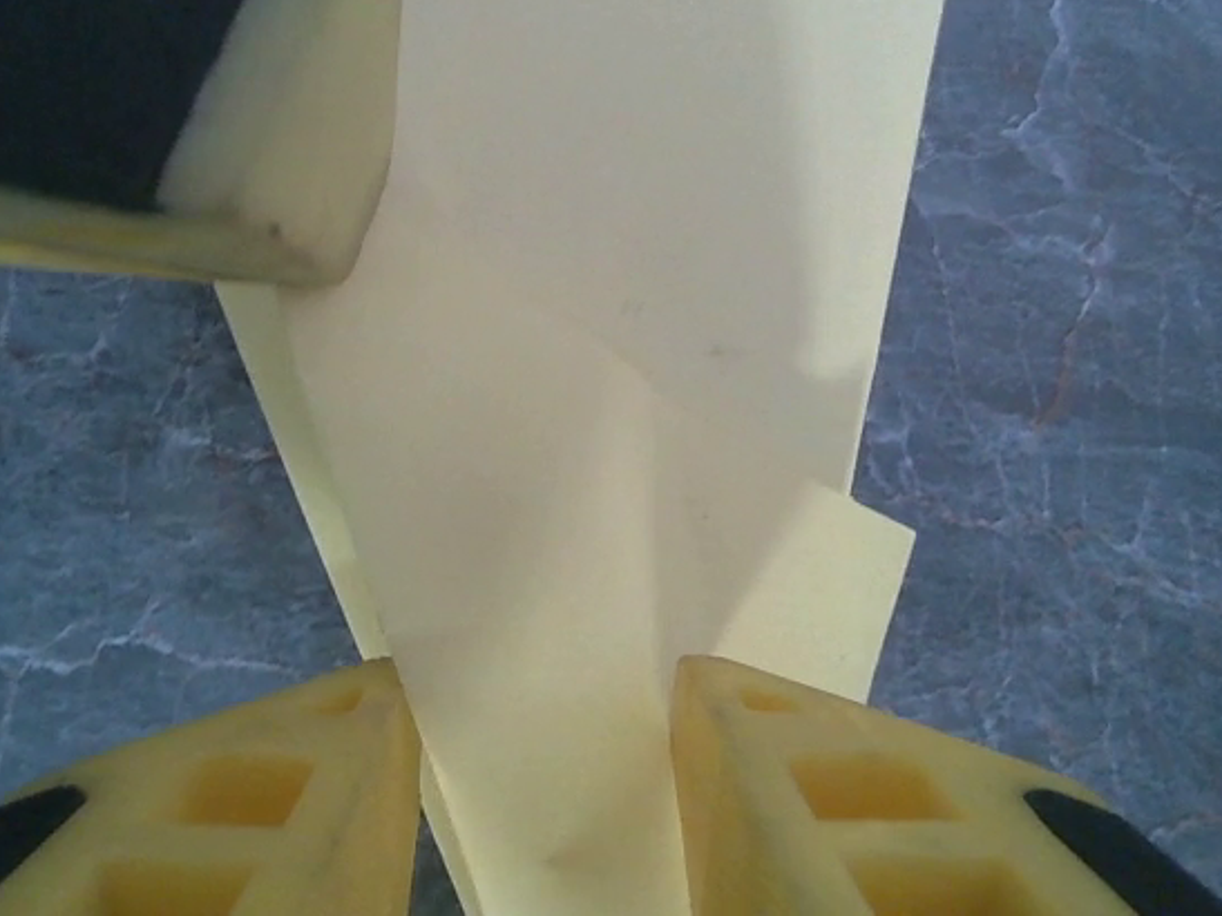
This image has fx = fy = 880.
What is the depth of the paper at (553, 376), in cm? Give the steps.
Actual span: about 8.8 cm
Endpoints: (244, 358), (864, 395)
Apparent span = sqrt((864 - 244)^2 + (395 - 358)^2) = 621 px
Depth = focal length * actual span / apparent span = 880 * 8.8 / 621 = 12.5 cm
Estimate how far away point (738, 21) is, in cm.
14.6
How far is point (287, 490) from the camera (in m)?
0.11
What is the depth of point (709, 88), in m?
0.14
